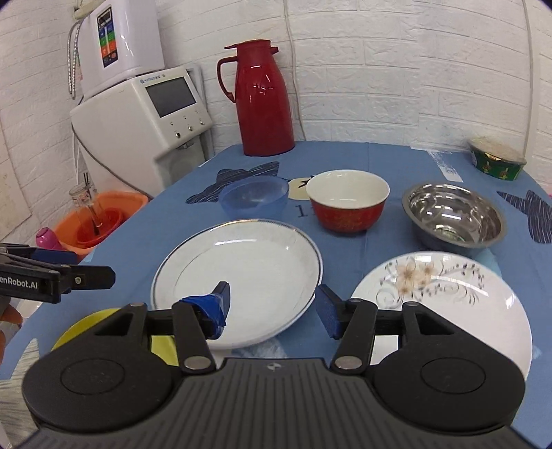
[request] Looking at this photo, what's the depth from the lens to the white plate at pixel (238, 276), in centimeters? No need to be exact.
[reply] 27 cm from the camera.
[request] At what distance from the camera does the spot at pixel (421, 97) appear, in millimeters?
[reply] About 500 mm from the camera.
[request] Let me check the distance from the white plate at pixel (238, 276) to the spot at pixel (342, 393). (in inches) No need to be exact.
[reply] Somewhere around 9 in.
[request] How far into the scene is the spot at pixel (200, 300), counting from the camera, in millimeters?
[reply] Approximately 99 mm.
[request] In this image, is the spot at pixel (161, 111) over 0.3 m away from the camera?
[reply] yes
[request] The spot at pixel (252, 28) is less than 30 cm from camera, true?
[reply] no
